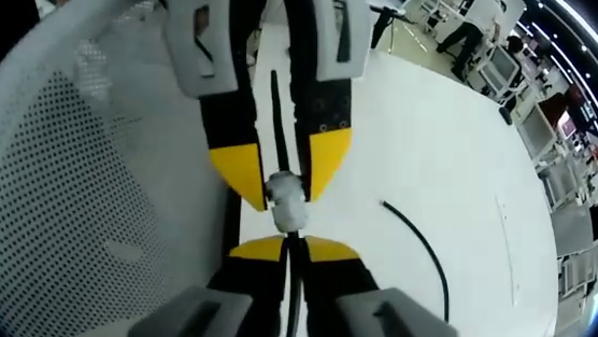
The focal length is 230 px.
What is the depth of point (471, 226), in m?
0.313
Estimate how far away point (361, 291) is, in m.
0.061
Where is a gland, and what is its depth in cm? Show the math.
Location: (285, 202)
Edges: (279, 171), (295, 232)
Size in pixels = √((295 - 279)² + (232 - 171)²) = 63 px
True size ≈ 3.2 cm
Depth = focal length · true size / size in pixels = 230 · 3.2 / 63 = 11.7 cm
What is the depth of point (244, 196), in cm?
10.3
